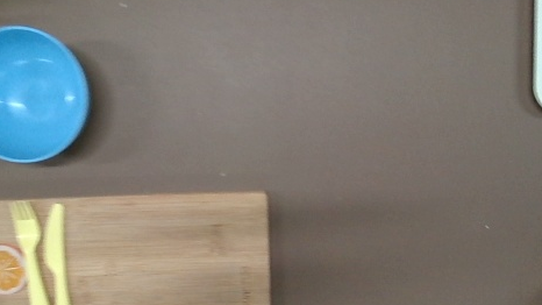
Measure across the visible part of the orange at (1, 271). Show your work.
Real size ≈ 5.7 cm
Edges: (1, 245), (1, 293)
Size in pixels = 293 − 245 = 48 px
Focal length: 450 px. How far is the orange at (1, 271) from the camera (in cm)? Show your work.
Distance = focal length × real size / size in pixels = 450 × 5.7 / 48 = 53.4 cm
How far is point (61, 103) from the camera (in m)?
0.49
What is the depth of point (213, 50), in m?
0.49
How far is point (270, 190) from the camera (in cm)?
51.1
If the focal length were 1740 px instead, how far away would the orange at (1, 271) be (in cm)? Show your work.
Distance = focal length × real size / size in pixels = 1740 × 5.7 / 48 = 206.6 cm
